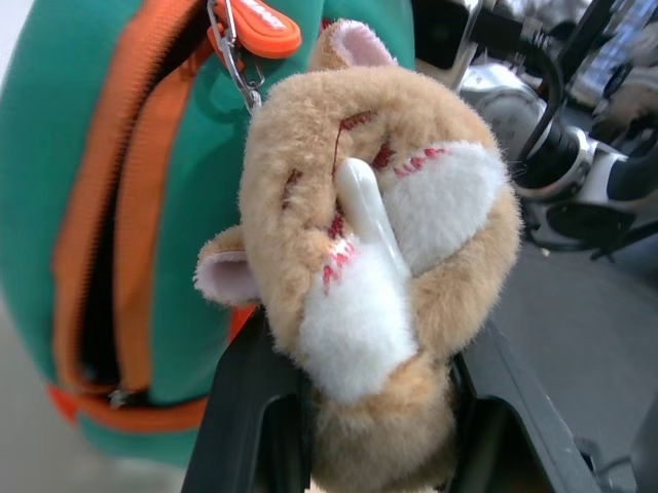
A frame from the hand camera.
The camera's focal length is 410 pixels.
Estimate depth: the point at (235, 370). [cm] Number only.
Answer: 6.2
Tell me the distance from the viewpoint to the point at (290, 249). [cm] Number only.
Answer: 6.1
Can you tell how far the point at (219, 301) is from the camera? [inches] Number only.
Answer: 2.8
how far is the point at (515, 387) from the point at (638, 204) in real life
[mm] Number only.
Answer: 287
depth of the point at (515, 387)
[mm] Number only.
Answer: 61
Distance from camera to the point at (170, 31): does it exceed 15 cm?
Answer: no
